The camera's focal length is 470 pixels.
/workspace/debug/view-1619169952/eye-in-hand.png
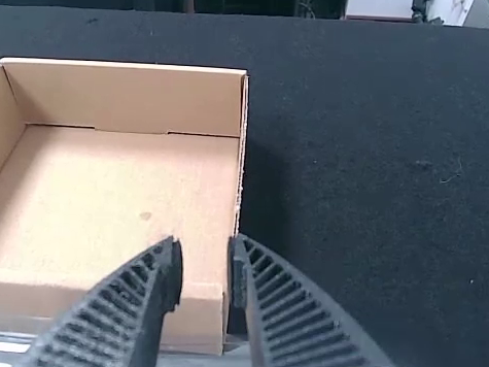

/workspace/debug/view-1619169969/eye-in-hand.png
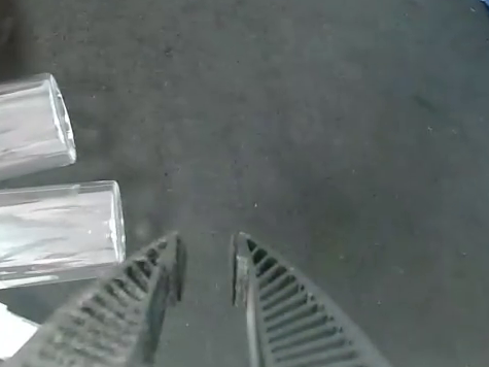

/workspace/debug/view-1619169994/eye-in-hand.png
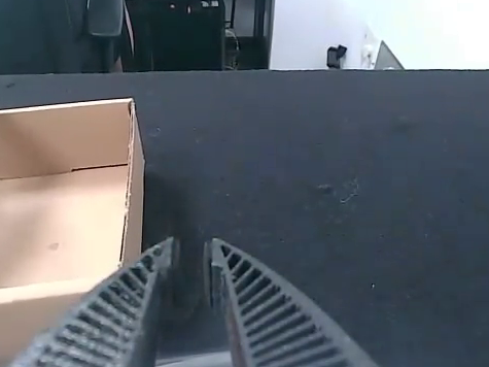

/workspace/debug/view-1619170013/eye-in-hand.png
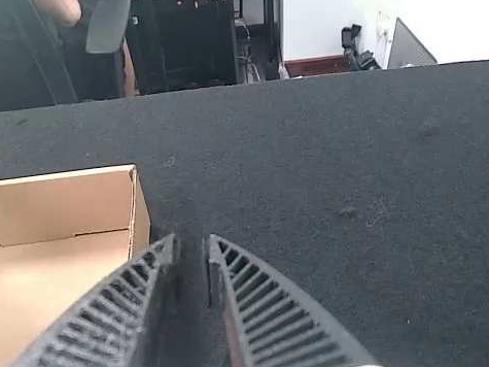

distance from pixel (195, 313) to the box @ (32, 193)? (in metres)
approx. 0.115 m
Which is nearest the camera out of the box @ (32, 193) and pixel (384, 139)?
the box @ (32, 193)
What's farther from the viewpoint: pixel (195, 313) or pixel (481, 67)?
pixel (481, 67)
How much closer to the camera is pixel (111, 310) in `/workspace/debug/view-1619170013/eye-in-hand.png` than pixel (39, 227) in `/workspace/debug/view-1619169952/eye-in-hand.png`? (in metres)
0.167 m
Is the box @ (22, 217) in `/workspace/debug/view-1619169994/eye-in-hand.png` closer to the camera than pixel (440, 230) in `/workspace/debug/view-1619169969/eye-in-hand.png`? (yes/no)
no
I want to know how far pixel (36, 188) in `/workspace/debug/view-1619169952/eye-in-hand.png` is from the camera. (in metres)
approx. 0.287 m
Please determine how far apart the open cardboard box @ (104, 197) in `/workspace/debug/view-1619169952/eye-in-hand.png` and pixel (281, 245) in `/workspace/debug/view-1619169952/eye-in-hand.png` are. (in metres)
approx. 0.113 m
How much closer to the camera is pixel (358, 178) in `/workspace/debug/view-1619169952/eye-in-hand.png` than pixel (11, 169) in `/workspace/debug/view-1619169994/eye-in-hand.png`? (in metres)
0.047 m
